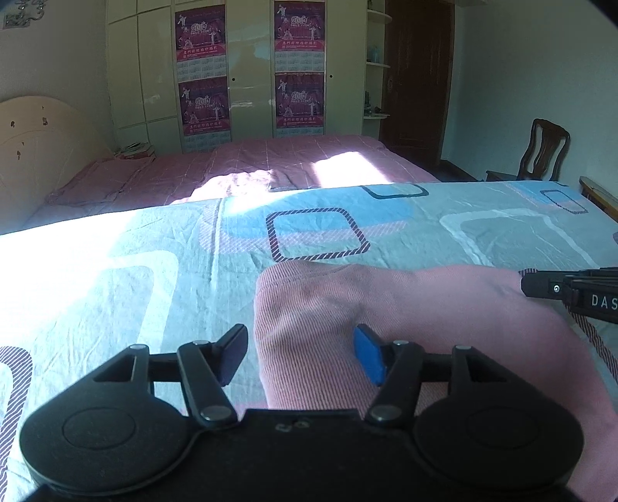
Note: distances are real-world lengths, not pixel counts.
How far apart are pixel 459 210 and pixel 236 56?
215.3 cm

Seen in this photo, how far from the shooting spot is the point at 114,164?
146.9 cm

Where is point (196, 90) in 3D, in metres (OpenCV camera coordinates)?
(-0.830, -1.338, 1.847)

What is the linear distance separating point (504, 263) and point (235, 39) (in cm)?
230.1

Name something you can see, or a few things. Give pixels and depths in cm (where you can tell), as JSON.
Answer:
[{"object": "pink ribbed garment", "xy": [406, 305], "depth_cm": 20.0}, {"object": "cream headboard", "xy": [35, 147]}, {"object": "wooden chair", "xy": [541, 151]}, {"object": "pink cover", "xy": [270, 162], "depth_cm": 129.8}, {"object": "patterned light-blue sheet", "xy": [147, 270], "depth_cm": 27.8}]

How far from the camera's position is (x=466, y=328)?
17.3 centimetres

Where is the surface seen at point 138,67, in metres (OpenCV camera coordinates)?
(-1.290, -1.535, 1.597)

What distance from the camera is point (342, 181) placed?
1.027 meters

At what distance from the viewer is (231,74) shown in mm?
1826

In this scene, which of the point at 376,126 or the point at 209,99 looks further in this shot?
the point at 376,126

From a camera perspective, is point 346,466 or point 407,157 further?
point 407,157

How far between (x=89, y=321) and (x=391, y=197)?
42.4 centimetres

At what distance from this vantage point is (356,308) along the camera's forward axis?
186mm

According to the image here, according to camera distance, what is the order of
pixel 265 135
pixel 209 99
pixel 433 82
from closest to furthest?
pixel 209 99, pixel 265 135, pixel 433 82

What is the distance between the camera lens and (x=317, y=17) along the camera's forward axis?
5.343 ft

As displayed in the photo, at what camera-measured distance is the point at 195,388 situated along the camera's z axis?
0.069 metres

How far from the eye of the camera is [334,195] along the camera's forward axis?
415mm

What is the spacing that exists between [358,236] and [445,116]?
3319 mm
